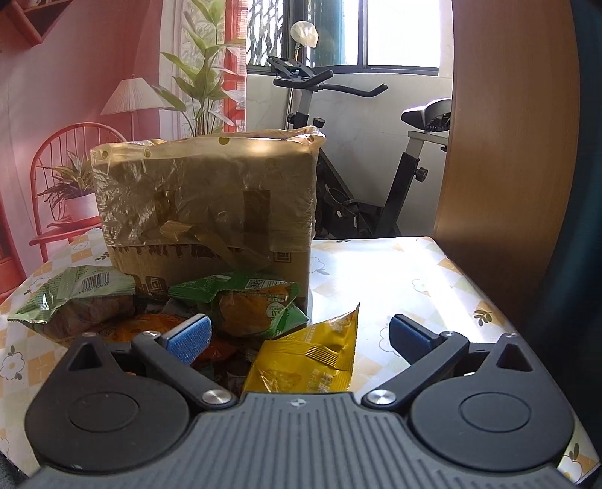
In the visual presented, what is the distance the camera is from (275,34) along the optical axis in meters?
1.471

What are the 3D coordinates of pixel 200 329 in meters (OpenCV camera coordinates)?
(-0.043, 0.036, 0.115)

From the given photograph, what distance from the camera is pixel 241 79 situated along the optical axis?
101.7 cm

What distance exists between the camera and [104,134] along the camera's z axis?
72.9 centimetres

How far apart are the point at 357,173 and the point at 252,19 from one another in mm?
1214

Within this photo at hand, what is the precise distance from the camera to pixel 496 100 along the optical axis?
393 millimetres

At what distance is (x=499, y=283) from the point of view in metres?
0.487

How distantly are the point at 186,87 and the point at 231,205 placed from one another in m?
0.876

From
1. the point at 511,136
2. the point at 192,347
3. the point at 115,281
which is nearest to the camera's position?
the point at 192,347

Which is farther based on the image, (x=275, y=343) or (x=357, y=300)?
(x=357, y=300)

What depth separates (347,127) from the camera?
1.380 metres

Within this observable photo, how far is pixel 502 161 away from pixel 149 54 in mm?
1099

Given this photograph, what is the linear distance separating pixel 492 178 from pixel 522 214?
96 mm

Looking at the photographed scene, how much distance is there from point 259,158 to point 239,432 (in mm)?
259

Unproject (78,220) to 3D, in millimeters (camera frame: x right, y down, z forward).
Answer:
(-773, -95, 764)

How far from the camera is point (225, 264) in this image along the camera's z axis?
1.094 ft

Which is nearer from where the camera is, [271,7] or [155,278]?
[155,278]

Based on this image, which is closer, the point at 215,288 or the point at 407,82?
the point at 215,288

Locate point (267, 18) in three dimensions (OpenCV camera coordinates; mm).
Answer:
(-204, -1505, 1378)

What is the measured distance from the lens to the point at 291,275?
33.5 cm

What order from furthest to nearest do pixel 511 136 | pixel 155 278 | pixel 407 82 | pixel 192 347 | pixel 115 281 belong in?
pixel 407 82
pixel 511 136
pixel 155 278
pixel 115 281
pixel 192 347

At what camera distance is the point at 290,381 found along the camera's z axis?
7.38 inches

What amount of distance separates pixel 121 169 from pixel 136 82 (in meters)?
0.744
